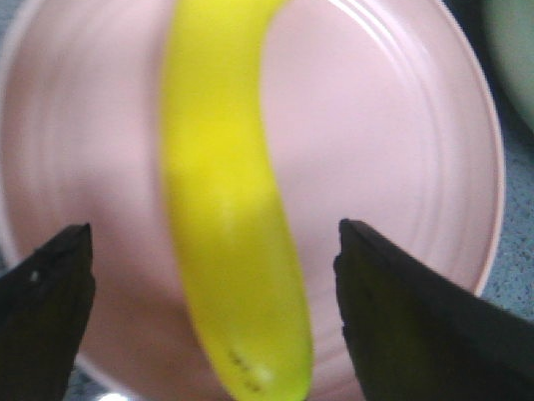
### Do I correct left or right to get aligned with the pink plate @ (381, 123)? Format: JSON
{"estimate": "right"}

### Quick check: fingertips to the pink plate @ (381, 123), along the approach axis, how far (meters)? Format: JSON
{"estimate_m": 0.107}

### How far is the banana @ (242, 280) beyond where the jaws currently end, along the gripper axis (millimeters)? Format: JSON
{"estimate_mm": 18}

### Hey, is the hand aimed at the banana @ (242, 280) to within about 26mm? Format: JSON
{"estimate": true}

